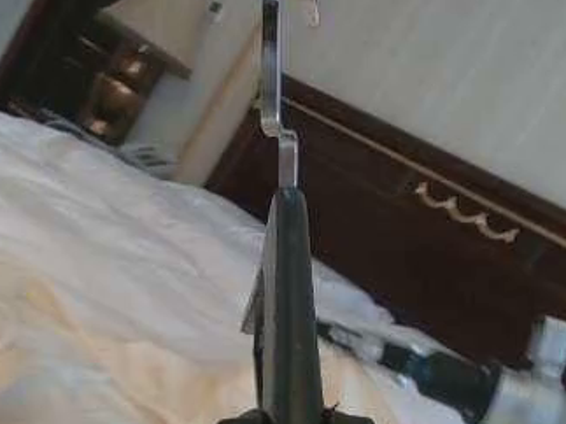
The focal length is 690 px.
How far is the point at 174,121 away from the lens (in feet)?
9.71

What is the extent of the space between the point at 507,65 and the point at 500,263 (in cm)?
66.3

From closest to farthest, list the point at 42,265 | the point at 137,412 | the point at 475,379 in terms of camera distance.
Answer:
the point at 137,412 < the point at 475,379 < the point at 42,265

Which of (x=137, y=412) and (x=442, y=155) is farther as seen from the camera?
(x=442, y=155)

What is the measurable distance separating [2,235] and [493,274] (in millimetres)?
1595

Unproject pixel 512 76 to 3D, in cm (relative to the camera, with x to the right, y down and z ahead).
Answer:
(72.5, -42.5, 226.3)

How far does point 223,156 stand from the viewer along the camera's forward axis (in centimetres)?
269.1

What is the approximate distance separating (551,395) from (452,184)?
1.63 metres

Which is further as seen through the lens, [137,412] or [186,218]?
[186,218]

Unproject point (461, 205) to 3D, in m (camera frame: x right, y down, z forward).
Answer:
(0.549, -0.015, 2.167)

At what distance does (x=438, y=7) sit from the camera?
2.48 metres

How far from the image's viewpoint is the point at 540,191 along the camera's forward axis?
210.7cm

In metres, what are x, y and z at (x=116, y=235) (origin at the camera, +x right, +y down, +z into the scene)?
(-0.273, 0.040, 1.124)

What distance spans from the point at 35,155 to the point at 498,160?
1.38 meters

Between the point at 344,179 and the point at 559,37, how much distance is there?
2.613 feet

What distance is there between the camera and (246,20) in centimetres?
292.2

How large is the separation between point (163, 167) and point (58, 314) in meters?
2.02

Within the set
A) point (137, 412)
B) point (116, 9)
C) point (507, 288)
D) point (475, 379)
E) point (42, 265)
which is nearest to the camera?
point (137, 412)

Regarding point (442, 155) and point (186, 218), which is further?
point (442, 155)

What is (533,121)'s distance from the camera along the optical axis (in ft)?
7.17

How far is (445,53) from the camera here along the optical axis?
2.41 meters

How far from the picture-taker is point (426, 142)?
228.1cm

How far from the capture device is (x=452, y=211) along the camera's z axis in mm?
2175
